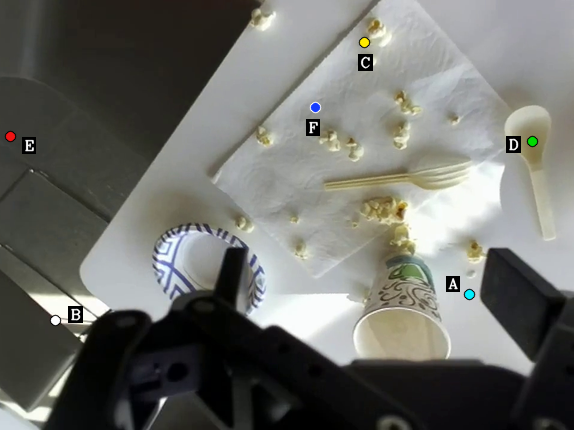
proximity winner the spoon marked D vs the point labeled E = the spoon marked D
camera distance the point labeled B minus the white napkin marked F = 84.8 cm
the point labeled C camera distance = 40.1 cm
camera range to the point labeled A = 49.7 cm
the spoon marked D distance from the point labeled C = 17.7 cm
